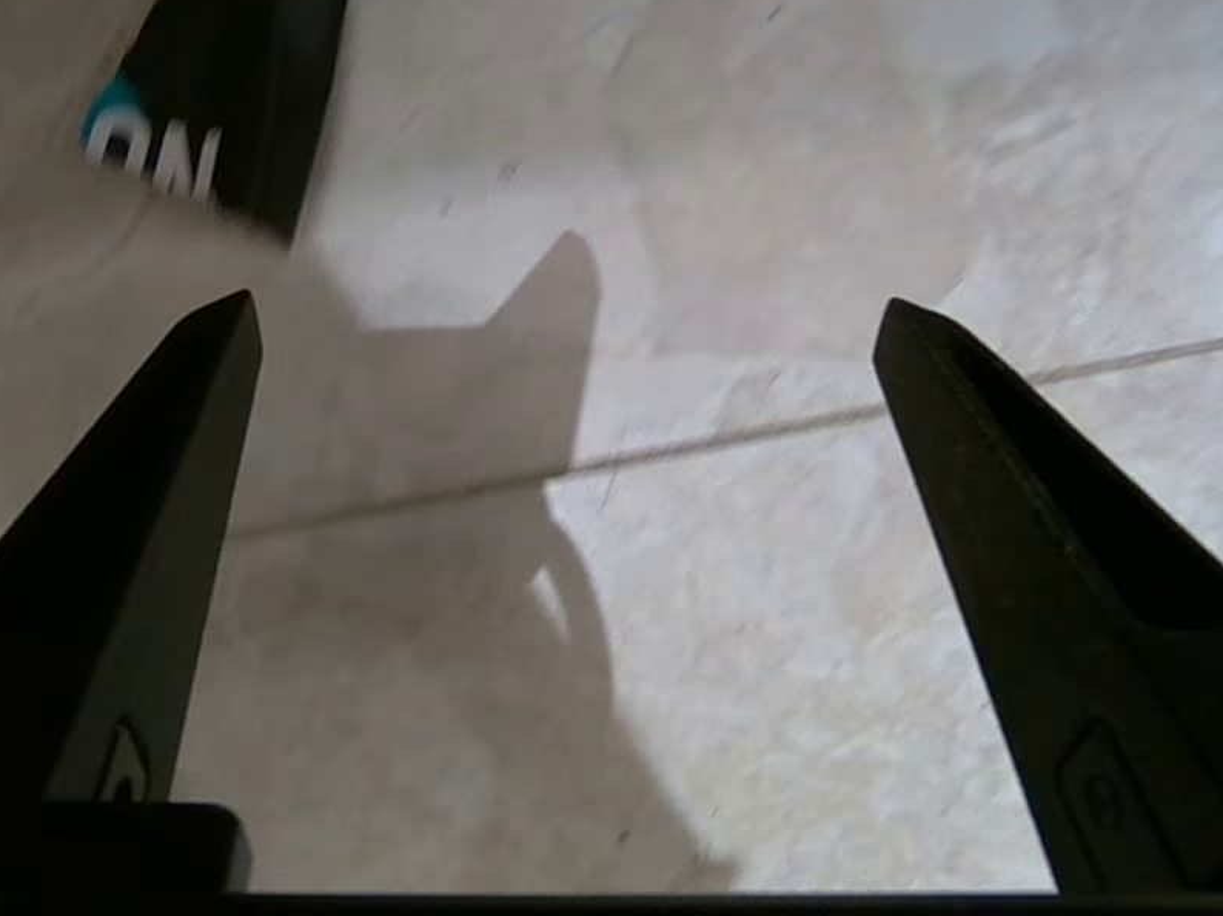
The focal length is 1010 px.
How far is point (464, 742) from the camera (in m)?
0.195
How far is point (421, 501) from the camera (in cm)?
19.1
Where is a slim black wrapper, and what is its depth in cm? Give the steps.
Location: (208, 113)
Endpoints: (145, 22), (332, 72)
Apparent size = √((332 − 145)² + (72 − 22)²) = 194 px
Actual size ≈ 3.2 cm
Distance = focal length × actual size ÷ apparent size = 1010 × 3.2 ÷ 194 = 16.7 cm
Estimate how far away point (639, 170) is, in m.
0.197
